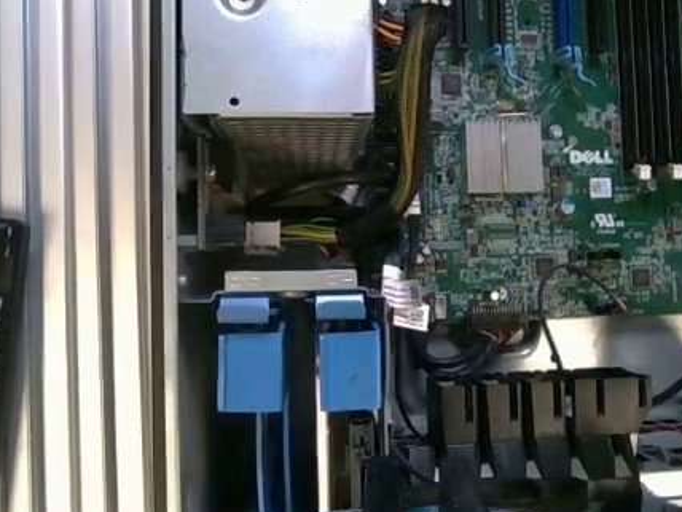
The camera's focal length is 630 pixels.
Query: Which is the closer of the two, point 607,287 or point 228,220?
Result: point 228,220
Query: is point 192,292 nearer to camera compared to point 665,273
Result: yes
Query: dist point 496,126 to point 384,370? No need to be exact.
Result: about 185 mm
Query: Work out how far point 384,370 is from the camera's viewpoint. No need to be exact.
Result: about 213 mm
Query: Give the depth of point 658,428 relative to the camera. No need to be exact.
Result: about 312 mm
Query: How far is point 496,126 from where the picture was taken? No need to be exact.
Result: about 343 mm
